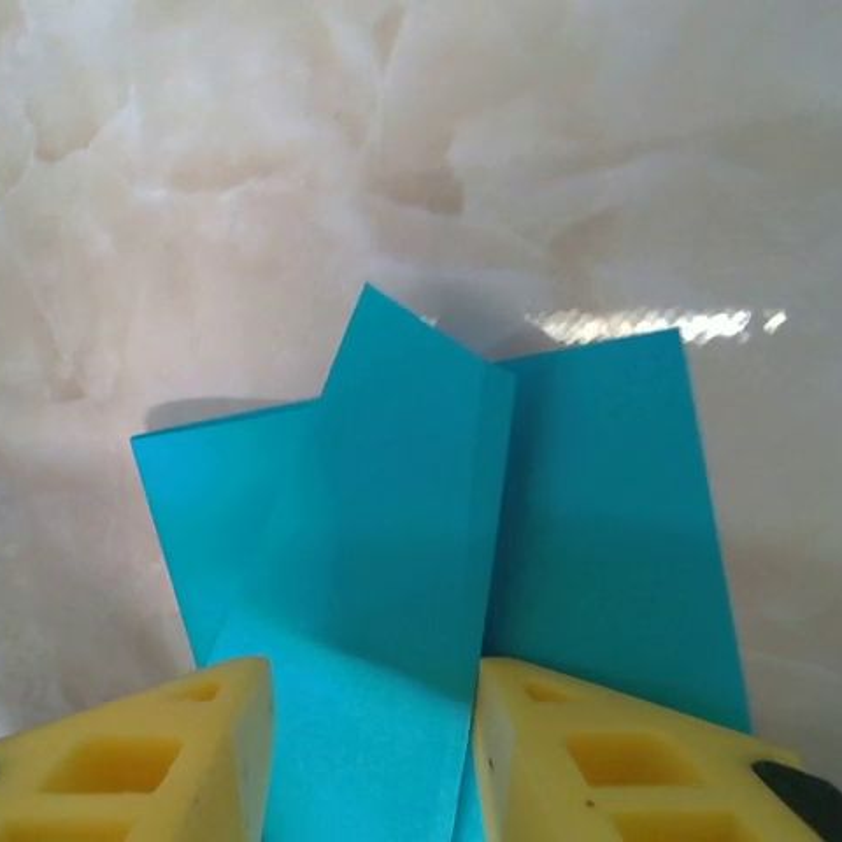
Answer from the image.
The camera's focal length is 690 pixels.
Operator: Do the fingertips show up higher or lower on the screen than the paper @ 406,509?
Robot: lower
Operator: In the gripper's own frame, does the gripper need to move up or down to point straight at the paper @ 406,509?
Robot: up
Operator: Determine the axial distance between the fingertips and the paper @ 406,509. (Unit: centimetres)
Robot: 1.0 centimetres
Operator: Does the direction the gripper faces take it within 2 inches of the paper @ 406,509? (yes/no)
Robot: yes
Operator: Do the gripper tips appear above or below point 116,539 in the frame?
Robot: below
